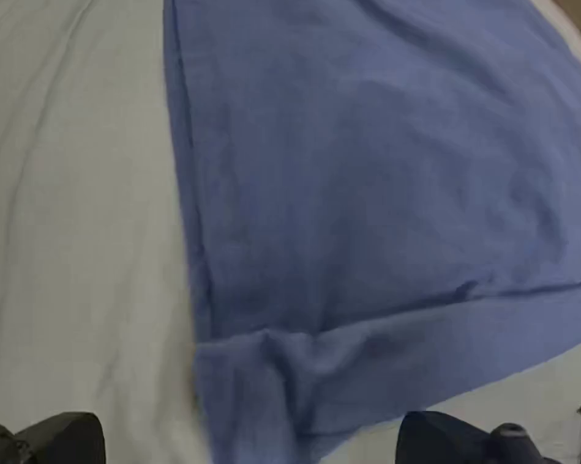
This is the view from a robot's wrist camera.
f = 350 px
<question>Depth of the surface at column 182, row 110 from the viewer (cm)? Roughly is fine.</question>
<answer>~17 centimeters</answer>
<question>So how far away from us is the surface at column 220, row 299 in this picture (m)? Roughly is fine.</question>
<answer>~0.14 meters</answer>
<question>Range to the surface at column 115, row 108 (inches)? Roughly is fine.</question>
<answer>~6 inches</answer>
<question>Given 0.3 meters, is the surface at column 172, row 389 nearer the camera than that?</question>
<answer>Yep</answer>
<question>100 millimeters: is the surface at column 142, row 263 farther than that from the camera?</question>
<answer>Yep</answer>
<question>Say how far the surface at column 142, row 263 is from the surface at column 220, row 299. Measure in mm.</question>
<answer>~36 millimeters</answer>
